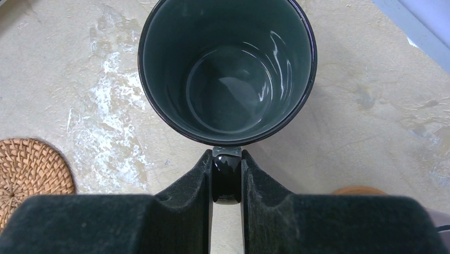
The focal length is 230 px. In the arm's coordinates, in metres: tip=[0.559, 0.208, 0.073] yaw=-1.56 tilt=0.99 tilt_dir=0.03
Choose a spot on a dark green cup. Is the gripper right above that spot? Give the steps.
Dark green cup: pixel (227, 59)
Where the gripper would land: (226, 154)
Error right in the image ≈ 0.000 m
Error up in the image ≈ 0.069 m
Image right, in the arm's axes = (cos(yaw), sin(yaw)) = (cos(-1.56), sin(-1.56)) = (0.011, -1.000)
Image up, in the arm's axes = (-sin(yaw), cos(yaw)) = (1.000, 0.011)
Move = error right × image right + error up × image up = 0.000 × (0.011, -1.000) + 0.069 × (1.000, 0.011) = (0.069, 0.001) m
Goal = tip + move = (0.559, 0.208) + (0.069, 0.001) = (0.628, 0.209) m
Distance to move = √(0.069² + 0.001²) = 0.069 m
Lined up (within 0.02 m)? 0.069 ≥ 0.02, so no
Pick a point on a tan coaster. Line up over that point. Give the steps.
Tan coaster: pixel (35, 173)
Where the gripper would land: (226, 154)
Error right in the image ≈ -0.173 m
Error up in the image ≈ -0.018 m
Image right, in the arm's axes = (cos(yaw), sin(yaw)) = (cos(-1.56), sin(-1.56)) = (0.011, -1.000)
Image up, in the arm's axes = (-sin(yaw), cos(yaw)) = (1.000, 0.011)
Move = error right × image right + error up × image up = -0.173 × (0.011, -1.000) + (-0.018) × (1.000, 0.011) = (-0.020, 0.173) m
Goal = tip + move = (0.559, 0.208) + (-0.020, 0.173) = (0.539, 0.381) m
Distance to move = √((-0.020)² + 0.173²) = 0.174 m
Lined up already (within 0.02 m)? 0.174 ≥ 0.02, so no
